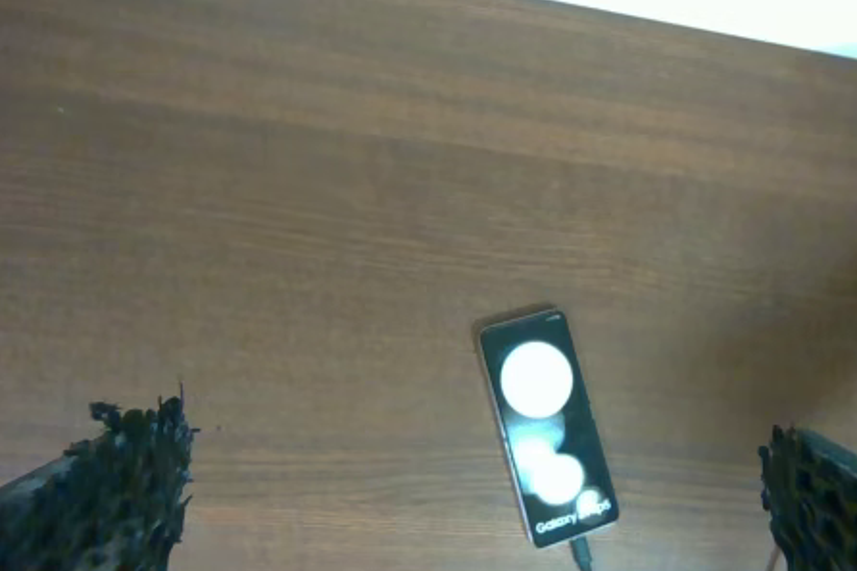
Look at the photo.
Question: I'd like the real length of the phone, please.
A) 9.1 in
B) 6.5 in
Answer: B

Question: how far away is the phone from the camera in this shot
A) 18.5 in
B) 12.9 in
C) 26.7 in
Answer: A

Question: Does the phone measure wider than 4 in across?
A) Yes
B) No
Answer: B

